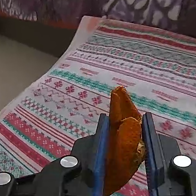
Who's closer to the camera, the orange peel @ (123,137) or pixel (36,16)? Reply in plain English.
In this photo, of the orange peel @ (123,137) and pixel (36,16), the one closer to the camera is the orange peel @ (123,137).
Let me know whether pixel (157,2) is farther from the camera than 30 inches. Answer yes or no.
No
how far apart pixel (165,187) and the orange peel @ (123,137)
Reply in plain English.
The distance from pixel (165,187) to the orange peel @ (123,137) is 1.5 inches.
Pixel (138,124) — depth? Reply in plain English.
From the lens, pixel (138,124) is about 4.2 inches away.
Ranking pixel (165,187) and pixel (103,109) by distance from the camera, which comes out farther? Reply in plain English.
Of pixel (165,187) and pixel (103,109), the more distant from the viewpoint is pixel (103,109).
